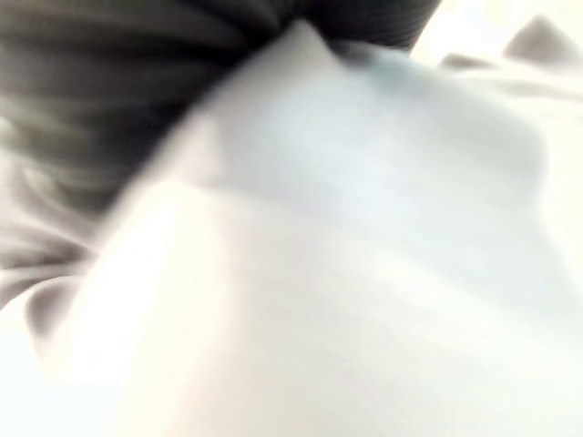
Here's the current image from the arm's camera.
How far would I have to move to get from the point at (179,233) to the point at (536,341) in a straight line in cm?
6.8 cm

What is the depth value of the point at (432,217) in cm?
6.0 cm

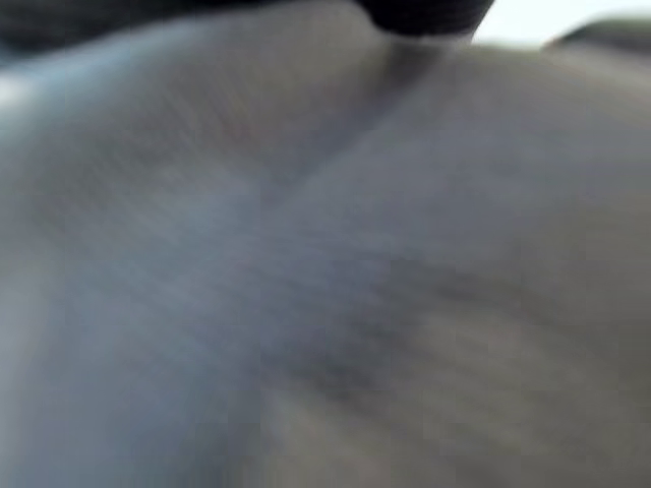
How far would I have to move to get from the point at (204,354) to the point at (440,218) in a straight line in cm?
5.4 cm

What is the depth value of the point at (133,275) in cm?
7.3 cm

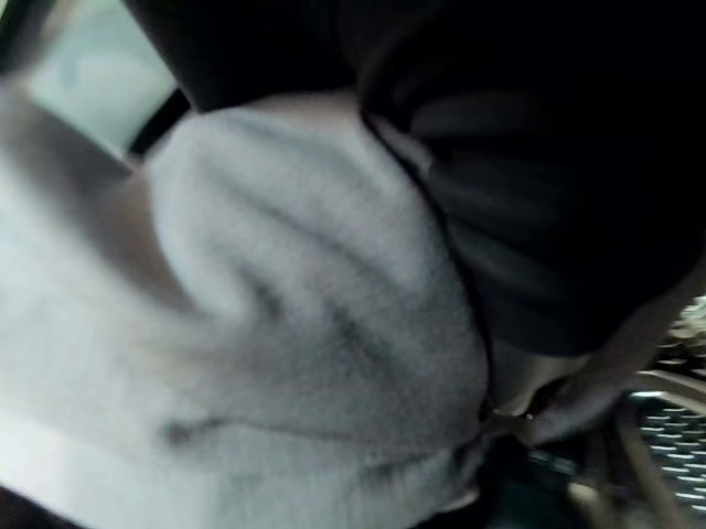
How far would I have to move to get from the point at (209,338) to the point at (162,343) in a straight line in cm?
0.9 cm

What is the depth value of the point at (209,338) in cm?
6.1 cm

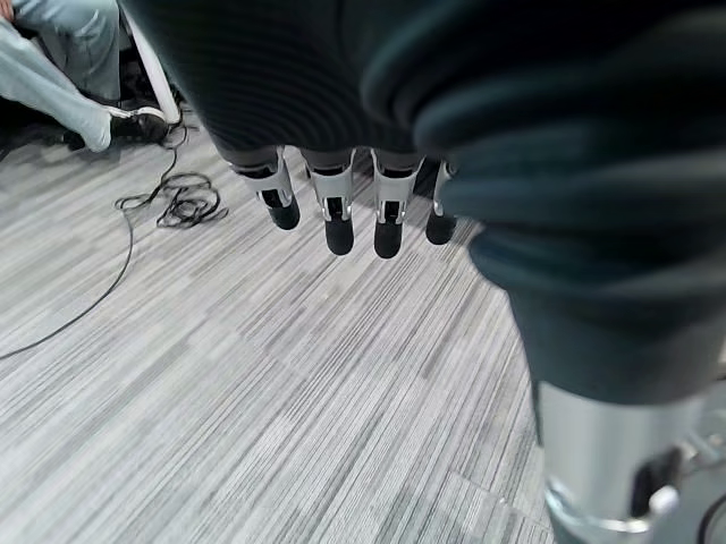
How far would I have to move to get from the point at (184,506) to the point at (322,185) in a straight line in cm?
59.0 cm

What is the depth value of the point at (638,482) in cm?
7.4 cm

